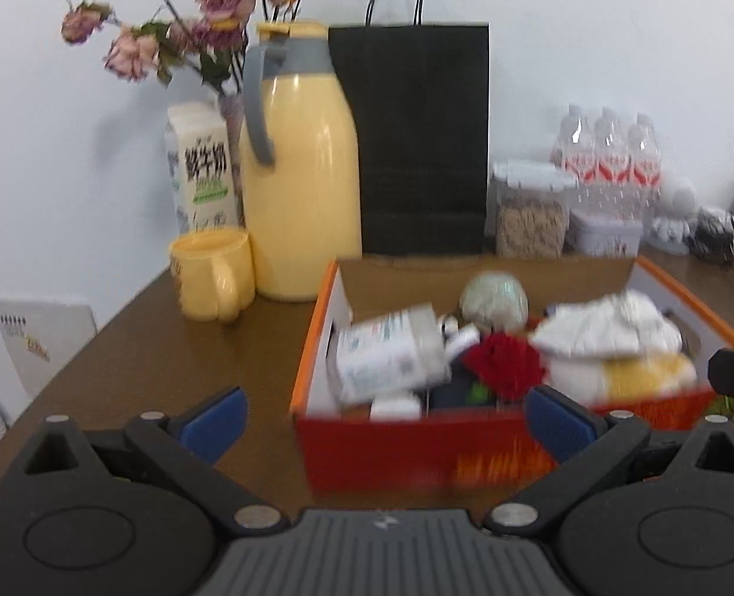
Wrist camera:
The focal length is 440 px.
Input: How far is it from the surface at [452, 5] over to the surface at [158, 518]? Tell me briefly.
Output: They're about 0.702 meters apart.
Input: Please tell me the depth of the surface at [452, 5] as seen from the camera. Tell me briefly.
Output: I'd say 0.548 meters.
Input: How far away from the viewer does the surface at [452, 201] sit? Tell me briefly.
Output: About 0.573 meters.
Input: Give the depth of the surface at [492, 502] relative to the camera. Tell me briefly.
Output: Maybe 0.239 meters.
